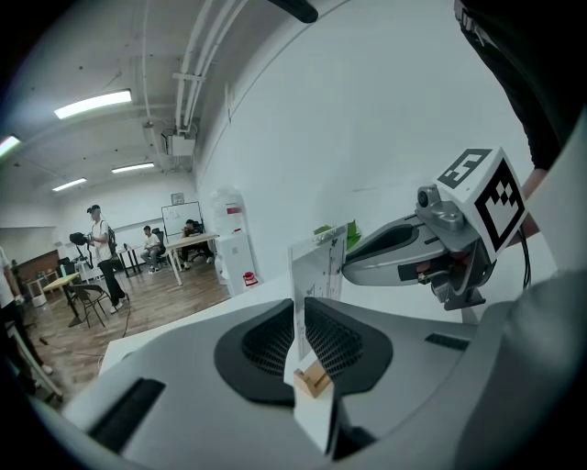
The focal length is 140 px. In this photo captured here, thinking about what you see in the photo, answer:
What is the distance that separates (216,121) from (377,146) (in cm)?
221.9

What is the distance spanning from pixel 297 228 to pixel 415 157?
62.6 cm

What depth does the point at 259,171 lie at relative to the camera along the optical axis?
0.97 metres

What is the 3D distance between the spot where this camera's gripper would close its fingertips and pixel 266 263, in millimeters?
1100

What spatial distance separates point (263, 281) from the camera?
4.190 ft

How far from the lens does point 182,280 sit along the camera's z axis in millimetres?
2077

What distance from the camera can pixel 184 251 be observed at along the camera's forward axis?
2.67 m

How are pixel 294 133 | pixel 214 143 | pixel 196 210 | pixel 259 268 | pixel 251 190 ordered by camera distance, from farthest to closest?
1. pixel 196 210
2. pixel 214 143
3. pixel 259 268
4. pixel 251 190
5. pixel 294 133

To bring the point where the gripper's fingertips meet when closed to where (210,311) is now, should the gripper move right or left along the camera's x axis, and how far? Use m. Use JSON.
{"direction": "left", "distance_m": 0.276}

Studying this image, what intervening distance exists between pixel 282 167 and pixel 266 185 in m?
0.20

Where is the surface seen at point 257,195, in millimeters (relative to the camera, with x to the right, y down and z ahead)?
(-305, -297, 1047)

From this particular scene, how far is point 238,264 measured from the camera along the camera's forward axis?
123.3cm

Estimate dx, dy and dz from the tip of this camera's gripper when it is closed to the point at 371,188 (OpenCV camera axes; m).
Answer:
(0.264, -0.215, 0.348)

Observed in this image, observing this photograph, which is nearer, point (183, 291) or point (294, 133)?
point (294, 133)

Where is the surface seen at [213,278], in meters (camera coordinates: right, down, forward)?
(-1.423, 0.787, 2.116)

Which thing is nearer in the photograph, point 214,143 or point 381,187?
point 381,187

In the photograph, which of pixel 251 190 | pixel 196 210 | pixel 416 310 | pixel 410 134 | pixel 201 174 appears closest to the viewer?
pixel 416 310

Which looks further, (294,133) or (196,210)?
(196,210)

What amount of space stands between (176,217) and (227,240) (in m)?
3.38

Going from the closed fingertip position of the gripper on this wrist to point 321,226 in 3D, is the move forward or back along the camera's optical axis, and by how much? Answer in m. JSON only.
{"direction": "forward", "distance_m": 0.547}

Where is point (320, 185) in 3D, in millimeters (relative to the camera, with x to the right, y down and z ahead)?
(112, -217, 616)

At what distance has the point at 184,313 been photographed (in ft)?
4.08

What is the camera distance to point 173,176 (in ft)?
11.05

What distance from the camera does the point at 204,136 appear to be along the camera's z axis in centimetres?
212.1

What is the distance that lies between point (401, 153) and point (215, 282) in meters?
2.56

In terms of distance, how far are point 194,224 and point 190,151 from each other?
1.81 metres

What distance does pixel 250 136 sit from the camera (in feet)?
3.16
